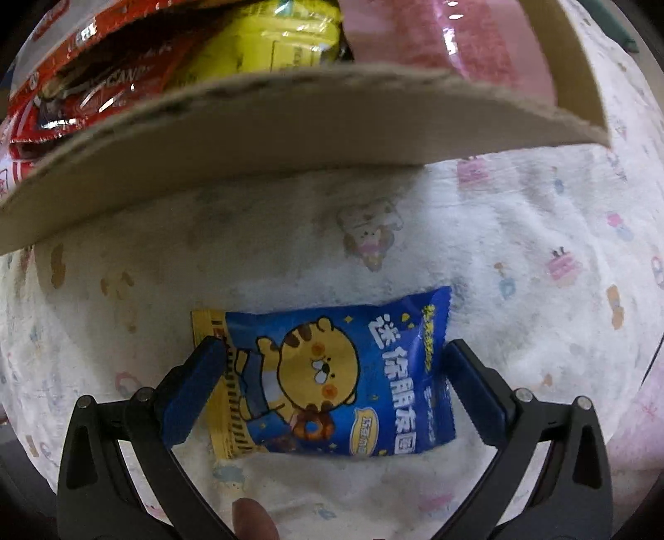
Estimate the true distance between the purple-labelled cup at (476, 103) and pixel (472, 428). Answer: can't see any purple-labelled cup
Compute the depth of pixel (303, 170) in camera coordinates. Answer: 9.6 centimeters
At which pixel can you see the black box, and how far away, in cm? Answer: not found
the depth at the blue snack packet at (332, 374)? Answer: 9.2 centimeters
